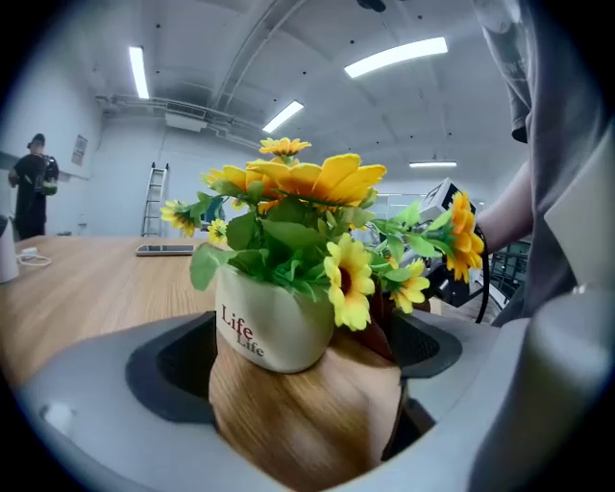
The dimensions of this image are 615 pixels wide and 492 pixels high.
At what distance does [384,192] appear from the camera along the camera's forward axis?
4.890 meters

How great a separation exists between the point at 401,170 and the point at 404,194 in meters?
0.947

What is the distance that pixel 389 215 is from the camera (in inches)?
188.23

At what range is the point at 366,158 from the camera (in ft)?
15.798

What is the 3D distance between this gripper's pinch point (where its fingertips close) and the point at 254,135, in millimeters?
4463

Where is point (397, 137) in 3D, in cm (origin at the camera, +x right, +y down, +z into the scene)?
(262.4, -302.1, 326.2)

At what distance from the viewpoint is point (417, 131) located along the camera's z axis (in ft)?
8.817

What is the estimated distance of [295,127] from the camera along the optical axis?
357.7 centimetres

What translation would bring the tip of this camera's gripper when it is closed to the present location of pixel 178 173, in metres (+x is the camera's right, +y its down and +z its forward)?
(-3.025, -1.665, 2.441)

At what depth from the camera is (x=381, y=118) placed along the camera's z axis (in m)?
2.705

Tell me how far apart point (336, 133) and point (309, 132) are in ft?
2.646

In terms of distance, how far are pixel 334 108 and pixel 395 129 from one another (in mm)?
1738

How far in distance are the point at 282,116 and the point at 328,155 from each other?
3393mm

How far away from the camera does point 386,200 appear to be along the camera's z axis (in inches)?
191.65

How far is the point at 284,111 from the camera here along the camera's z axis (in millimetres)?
2023

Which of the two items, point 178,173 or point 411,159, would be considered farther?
point 411,159

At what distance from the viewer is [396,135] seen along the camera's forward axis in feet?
10.329

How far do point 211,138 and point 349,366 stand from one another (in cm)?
461.4

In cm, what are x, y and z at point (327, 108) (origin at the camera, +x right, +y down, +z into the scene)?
(48.4, -317.6, 269.3)

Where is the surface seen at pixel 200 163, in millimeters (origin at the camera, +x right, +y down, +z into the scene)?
(-2612, -1922, 2837)

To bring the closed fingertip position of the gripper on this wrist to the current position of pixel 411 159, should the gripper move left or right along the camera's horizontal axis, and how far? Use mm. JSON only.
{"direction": "right", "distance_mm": 3745}

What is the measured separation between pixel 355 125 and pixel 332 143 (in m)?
1.215
